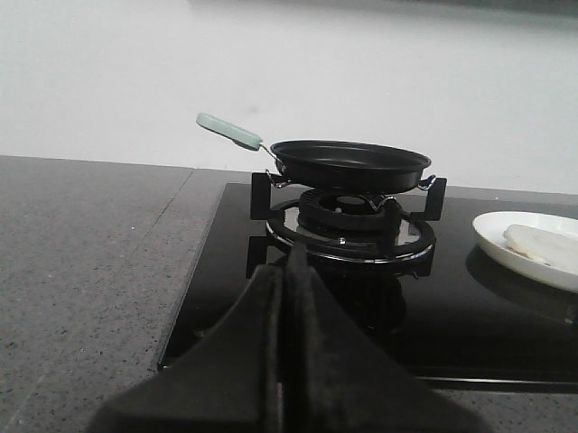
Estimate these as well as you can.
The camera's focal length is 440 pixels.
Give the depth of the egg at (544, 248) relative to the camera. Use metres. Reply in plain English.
Around 0.480 m.
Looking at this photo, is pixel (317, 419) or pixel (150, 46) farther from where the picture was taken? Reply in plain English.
Pixel (150, 46), by depth.
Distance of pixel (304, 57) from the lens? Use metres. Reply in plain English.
The depth is 0.700 m.
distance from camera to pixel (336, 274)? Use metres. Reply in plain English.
Roughly 0.387 m.
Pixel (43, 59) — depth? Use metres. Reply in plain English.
Somewhere near 0.682 m.
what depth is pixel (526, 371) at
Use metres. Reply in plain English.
0.277 m, roughly.
